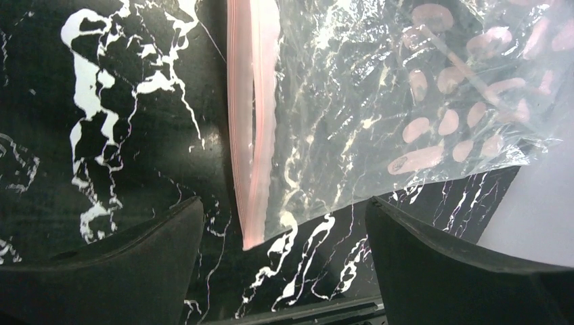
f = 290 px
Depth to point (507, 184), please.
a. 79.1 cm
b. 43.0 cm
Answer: b
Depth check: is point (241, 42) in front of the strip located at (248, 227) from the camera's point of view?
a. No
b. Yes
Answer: b
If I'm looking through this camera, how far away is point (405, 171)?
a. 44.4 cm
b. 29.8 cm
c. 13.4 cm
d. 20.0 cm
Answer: b
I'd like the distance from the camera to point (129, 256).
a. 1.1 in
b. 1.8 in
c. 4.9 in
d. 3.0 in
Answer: d
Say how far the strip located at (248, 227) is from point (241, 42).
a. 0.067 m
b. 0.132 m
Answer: b
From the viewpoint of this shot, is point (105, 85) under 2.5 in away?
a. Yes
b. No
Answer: b
